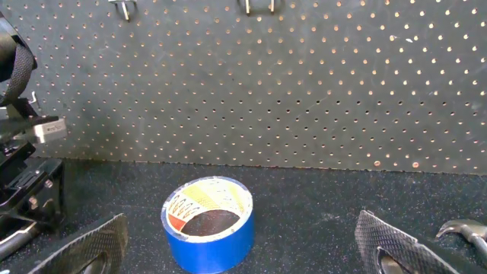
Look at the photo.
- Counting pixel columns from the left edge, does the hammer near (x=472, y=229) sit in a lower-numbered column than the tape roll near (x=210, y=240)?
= no
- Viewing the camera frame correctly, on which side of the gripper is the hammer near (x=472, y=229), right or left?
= right
